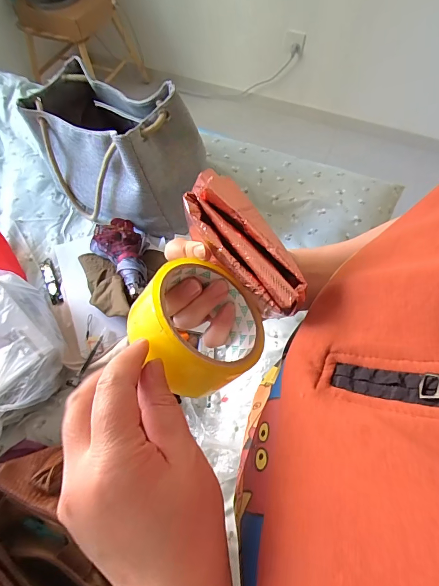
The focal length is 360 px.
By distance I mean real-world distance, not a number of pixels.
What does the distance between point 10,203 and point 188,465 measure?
1.034 m

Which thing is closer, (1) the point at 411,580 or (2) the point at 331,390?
(1) the point at 411,580

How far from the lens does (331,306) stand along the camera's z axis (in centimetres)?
22.2

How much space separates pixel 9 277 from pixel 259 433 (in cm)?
69.9

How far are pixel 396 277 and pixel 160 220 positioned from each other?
0.722 meters

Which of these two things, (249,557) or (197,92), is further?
(197,92)

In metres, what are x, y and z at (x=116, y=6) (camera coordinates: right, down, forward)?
(-0.566, -1.568, 1.973)

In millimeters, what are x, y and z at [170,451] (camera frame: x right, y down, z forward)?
(-25, 81, 184)

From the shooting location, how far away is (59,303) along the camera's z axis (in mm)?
849

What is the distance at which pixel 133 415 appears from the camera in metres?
0.177

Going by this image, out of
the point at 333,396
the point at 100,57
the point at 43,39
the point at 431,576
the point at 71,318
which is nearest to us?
the point at 431,576

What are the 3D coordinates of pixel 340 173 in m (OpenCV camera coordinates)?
(0.313, -0.309, 0.933)

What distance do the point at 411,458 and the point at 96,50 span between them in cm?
278.1

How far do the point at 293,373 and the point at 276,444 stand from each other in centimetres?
4.0

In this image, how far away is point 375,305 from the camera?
0.196 metres

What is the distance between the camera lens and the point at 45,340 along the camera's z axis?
2.165 feet

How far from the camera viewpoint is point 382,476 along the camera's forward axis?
0.462 feet

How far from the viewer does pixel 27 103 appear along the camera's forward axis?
2.816ft

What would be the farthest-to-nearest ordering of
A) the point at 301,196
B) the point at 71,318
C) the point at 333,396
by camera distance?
the point at 301,196 → the point at 71,318 → the point at 333,396

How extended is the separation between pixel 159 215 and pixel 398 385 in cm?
74.4

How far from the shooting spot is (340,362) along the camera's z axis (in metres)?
0.196

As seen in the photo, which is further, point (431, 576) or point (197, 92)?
point (197, 92)

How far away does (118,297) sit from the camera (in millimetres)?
742
